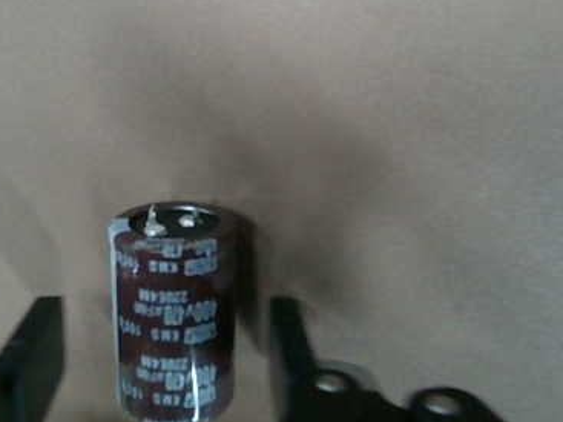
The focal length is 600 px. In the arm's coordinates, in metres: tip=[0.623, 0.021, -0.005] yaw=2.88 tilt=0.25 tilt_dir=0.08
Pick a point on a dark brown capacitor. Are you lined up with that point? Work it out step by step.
Dark brown capacitor: pixel (175, 316)
Spot straight below the gripper: (163, 348)
Gap right in the picture ~ 0.013 m
Gap up in the picture ~ 0.027 m
Picture right, in the arm's axes = (cos(yaw), sin(yaw)) = (cos(2.88), sin(2.88)) = (-0.966, 0.259)
Picture up, in the arm's axes = (-sin(yaw), cos(yaw)) = (-0.259, -0.966)
Move = gap right * picture right + gap up * picture up = 0.013 * (-0.966, 0.259) + 0.027 * (-0.259, -0.966) = (-0.020, -0.023) m
New position = tip + move = (0.623, 0.021) + (-0.020, -0.023) = (0.603, -0.002) m
Distance to move = sqrt((-0.020)**2 + (-0.023)**2) = 0.030 m
Lined up (within 0.02 m)? 0.030 >= 0.02, so no
